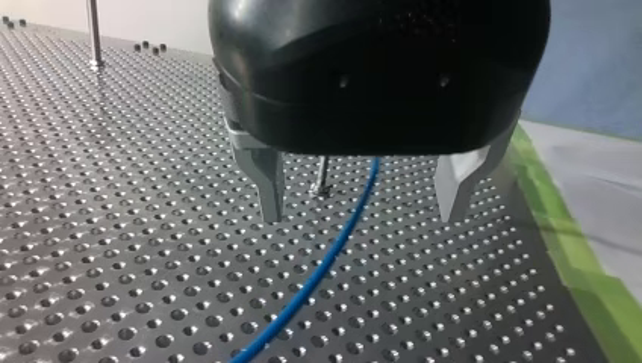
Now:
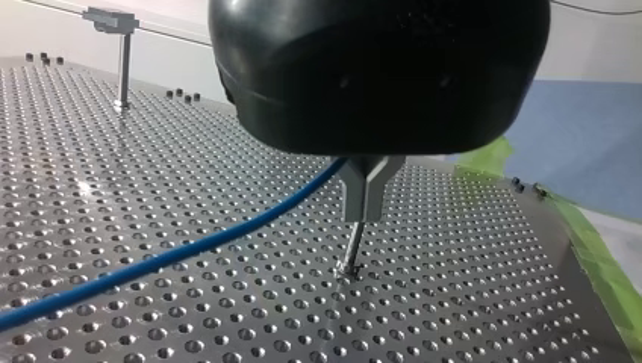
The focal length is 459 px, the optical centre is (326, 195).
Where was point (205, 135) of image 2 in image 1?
[179, 85]
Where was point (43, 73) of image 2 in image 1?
[12, 38]
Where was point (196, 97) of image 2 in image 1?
[162, 48]
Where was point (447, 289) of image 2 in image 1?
[400, 197]
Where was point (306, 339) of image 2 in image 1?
[293, 242]
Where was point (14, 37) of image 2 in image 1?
out of view
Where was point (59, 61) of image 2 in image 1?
[22, 23]
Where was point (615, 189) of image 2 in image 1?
[555, 99]
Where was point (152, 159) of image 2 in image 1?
[139, 114]
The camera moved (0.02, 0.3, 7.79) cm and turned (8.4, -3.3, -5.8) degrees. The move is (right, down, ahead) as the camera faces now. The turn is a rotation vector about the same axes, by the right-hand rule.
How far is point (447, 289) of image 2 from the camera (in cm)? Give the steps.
Same point in image 1: (400, 197)
Lens distortion: small
Corrected for the turn = (400, 197) rotated by (-8.4, 3.3, 5.8) degrees = (424, 274)
Parallax in x = 424 - 447 = -23 px
Pixels from centre = 424 - 326 = 98 px
Depth = (focal length · move right - pixels from centre · move ahead) / parallax = (459 · 0.02 - 98 · 7.79) / (-23) = (9.18 - 763.42) / (-23) = -754.24 / (-23) = 32.8 cm
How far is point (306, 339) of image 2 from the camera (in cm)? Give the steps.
Same point in image 1: (293, 242)
Lens distortion: small
Corrected for the turn = (293, 242) rotated by (-8.4, 3.3, 5.8) degrees = (311, 309)
Parallax in y = 309 - 339 = -30 px
Pixels from centre = 309 - 195 = 114 px
Depth = (focal length · move down - pixels from centre · move ahead) / parallax = (459 · 0.3 - 114 · 7.79) / (-30) = (137.7 - 888.06) / (-30) = -750.36 / (-30) = 25.0 cm
